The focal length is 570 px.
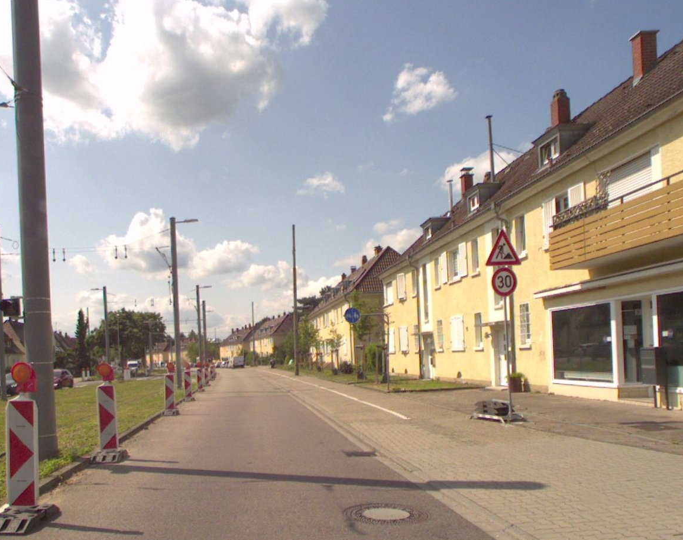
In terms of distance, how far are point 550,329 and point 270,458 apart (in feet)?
39.9

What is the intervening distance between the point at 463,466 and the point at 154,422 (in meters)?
8.73

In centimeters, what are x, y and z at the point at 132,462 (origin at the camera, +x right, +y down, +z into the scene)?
(-315, 284, 797)

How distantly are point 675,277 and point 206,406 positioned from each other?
13149 millimetres

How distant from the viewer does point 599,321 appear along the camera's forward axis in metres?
16.0

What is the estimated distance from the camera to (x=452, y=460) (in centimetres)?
810

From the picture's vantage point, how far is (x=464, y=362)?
81.1ft

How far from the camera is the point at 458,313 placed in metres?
25.4

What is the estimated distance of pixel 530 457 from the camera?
815 cm

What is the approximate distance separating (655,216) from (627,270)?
84.9 inches

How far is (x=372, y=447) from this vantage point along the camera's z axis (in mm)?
9677

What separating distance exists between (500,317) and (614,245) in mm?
8035

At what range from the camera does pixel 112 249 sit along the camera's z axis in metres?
27.4

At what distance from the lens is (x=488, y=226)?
74.2ft

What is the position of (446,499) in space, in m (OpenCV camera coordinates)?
(1.10, 2.41, 6.05)

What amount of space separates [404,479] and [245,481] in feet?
6.55

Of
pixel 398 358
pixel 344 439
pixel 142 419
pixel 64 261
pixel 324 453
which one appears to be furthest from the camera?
pixel 398 358

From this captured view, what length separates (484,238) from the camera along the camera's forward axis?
75.0ft

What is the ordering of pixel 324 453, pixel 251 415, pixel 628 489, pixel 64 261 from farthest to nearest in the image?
pixel 64 261 → pixel 251 415 → pixel 324 453 → pixel 628 489

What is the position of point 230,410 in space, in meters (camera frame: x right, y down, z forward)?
(-3.41, 4.19, 16.80)

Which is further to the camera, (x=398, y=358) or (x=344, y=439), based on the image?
(x=398, y=358)

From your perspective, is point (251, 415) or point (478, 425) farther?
point (251, 415)

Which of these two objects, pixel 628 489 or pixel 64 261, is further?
pixel 64 261
